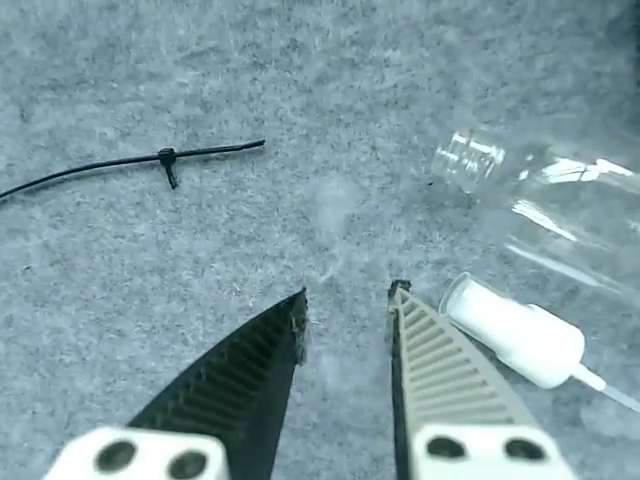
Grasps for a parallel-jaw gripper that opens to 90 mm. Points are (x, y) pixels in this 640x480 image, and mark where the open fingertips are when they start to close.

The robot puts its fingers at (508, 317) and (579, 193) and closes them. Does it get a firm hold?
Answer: No

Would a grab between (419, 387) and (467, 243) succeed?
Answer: No

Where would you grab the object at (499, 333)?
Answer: [[495, 388], [566, 281]]

